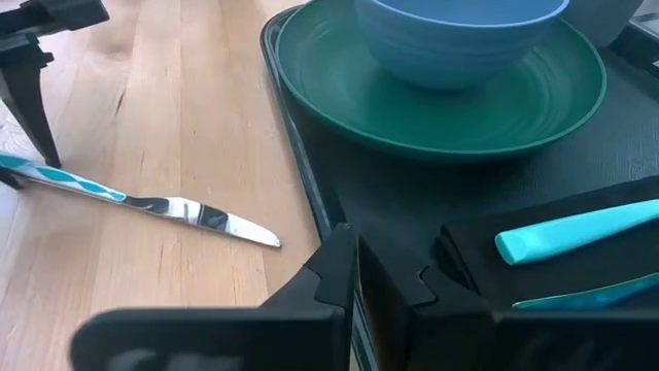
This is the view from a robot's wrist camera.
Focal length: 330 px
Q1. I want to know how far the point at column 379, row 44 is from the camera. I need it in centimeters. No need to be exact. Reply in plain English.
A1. The distance from the camera to the point at column 379, row 44 is 24 centimetres.

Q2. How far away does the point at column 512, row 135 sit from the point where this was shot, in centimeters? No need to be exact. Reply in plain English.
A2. The point at column 512, row 135 has a depth from the camera of 24 centimetres.

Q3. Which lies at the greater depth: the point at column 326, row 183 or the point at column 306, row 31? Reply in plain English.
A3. Of the pair the point at column 326, row 183 and the point at column 306, row 31, the one farther out is the point at column 306, row 31.

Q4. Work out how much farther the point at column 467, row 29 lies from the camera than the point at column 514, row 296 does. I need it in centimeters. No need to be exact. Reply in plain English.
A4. The range offset of the point at column 467, row 29 beyond the point at column 514, row 296 is 3 centimetres.

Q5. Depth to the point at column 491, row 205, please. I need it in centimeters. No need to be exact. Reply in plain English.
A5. The point at column 491, row 205 appears at a camera distance of 21 centimetres.

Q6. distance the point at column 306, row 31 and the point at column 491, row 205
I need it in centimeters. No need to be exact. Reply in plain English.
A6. The real-world distance between the point at column 306, row 31 and the point at column 491, row 205 is approximately 22 centimetres.

